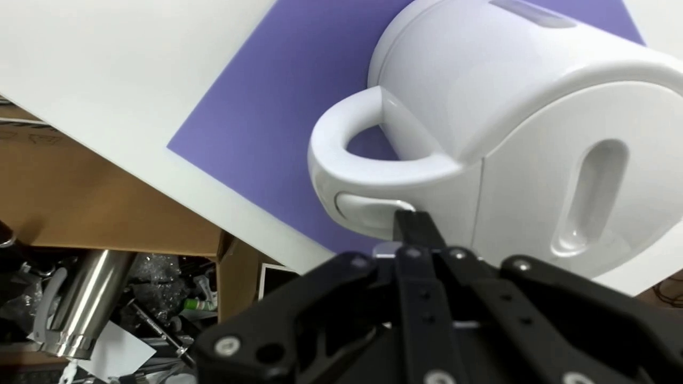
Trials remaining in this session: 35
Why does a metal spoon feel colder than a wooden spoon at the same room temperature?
Metal conducts heat away from the hand more quickly than wood does.
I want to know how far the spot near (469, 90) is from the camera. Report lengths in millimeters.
173 mm
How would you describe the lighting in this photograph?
The work surface is brightly lit, while the area at the lower left is considerably darker.
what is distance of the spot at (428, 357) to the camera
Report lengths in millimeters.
74 mm
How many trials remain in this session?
35 trials.
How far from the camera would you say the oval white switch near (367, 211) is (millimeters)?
170 mm
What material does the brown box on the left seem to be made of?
Cardboard.
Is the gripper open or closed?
It appears closed.
